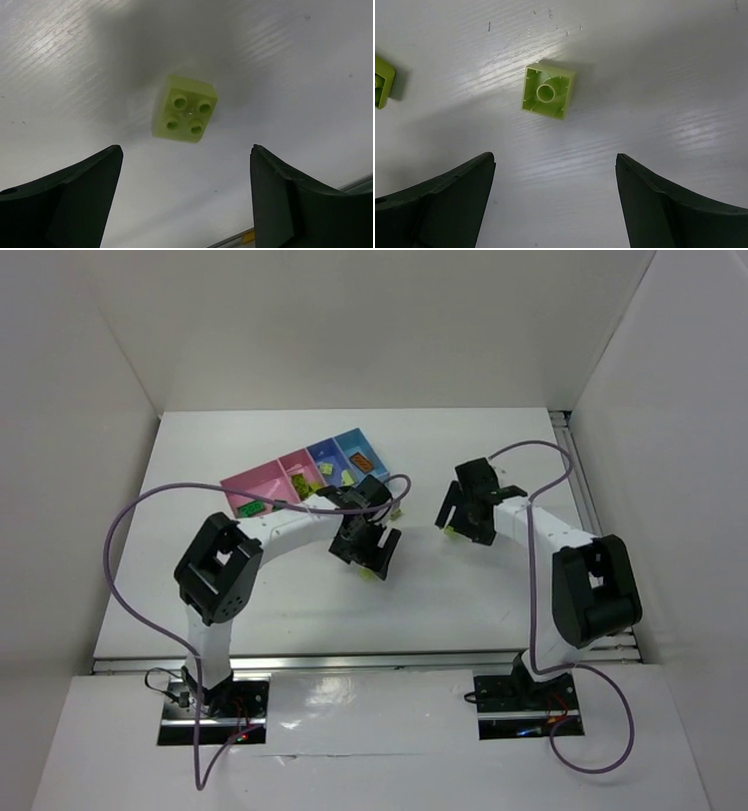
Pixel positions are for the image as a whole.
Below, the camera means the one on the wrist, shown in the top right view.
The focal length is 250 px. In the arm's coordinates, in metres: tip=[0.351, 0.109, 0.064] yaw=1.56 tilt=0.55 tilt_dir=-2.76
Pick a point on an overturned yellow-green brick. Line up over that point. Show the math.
Overturned yellow-green brick: at (548, 90)
Where the gripper would land: (570, 130)
Offset right in the picture ≈ -0.012 m
Offset up in the picture ≈ 0.035 m
Picture right, in the arm's axes = (cos(yaw), sin(yaw)) = (cos(1.56), sin(1.56)) = (0.011, 1.000)
Picture up, in the arm's axes = (-sin(yaw), cos(yaw)) = (-1.000, 0.011)
Move = offset right · picture right + offset up · picture up = -0.012 · (0.011, 1.000) + 0.035 · (-1.000, 0.011) = (-0.035, -0.012) m
Goal = tip + move = (0.351, 0.109) + (-0.035, -0.012) = (0.316, 0.097) m
Distance to move = √((-0.035)² + (-0.012)²) = 0.037 m
Lined up already (within 0.02 m)? 0.037 ≥ 0.02, so no
